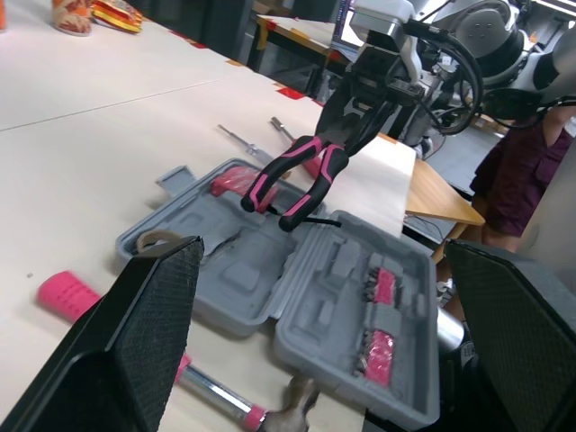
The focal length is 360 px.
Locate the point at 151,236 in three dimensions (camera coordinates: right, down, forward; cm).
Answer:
(-10.9, 1.4, 26.3)

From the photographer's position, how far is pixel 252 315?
0.24 meters

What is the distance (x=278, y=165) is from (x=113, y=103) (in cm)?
26.7

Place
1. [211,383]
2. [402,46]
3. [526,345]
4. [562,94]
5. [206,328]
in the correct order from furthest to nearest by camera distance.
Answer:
[562,94] > [402,46] > [206,328] > [211,383] > [526,345]

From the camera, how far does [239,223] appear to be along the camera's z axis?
321mm

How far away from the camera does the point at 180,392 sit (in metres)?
0.19

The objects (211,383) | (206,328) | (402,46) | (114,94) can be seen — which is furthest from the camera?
(114,94)

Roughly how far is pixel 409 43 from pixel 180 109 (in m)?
0.32

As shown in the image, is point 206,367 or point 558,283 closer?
point 558,283

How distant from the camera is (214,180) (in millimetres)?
349

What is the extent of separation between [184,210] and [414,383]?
227 mm

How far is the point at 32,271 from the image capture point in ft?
0.70

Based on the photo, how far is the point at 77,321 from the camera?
0.06 m

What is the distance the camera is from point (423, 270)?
1.198ft

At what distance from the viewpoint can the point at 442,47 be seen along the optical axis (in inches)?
10.99

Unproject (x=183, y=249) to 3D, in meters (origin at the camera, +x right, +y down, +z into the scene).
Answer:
(-0.028, 0.008, 0.087)

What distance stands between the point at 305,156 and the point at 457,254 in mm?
221

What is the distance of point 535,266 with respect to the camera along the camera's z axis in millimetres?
75

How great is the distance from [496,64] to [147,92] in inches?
17.12

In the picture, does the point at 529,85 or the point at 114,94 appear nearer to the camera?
the point at 529,85

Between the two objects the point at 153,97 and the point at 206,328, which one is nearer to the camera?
the point at 206,328

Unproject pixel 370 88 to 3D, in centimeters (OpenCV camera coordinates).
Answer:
(6.4, -11.3, 30.9)

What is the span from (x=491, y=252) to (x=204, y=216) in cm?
25.8
